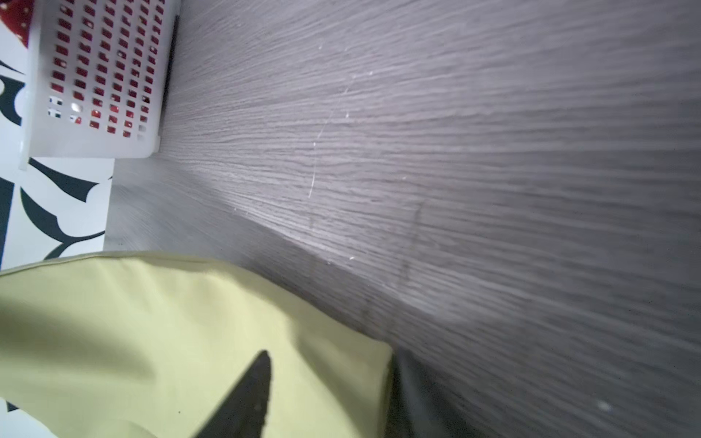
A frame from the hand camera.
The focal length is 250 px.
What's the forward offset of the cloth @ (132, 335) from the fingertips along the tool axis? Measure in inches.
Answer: Roughly 2.6 inches ahead of the tips.
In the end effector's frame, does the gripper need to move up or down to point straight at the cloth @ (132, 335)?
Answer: It's down in the gripper's frame.
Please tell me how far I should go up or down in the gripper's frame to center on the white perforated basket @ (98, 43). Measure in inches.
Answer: Move the gripper 4.9 inches up.
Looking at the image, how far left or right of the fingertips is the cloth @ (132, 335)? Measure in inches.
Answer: Close to 5.8 inches left.
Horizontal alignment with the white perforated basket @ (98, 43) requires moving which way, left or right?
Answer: For the white perforated basket @ (98, 43), it's left.
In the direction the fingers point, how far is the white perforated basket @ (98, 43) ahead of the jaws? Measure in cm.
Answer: 22.5 centimetres in the pointing direction.
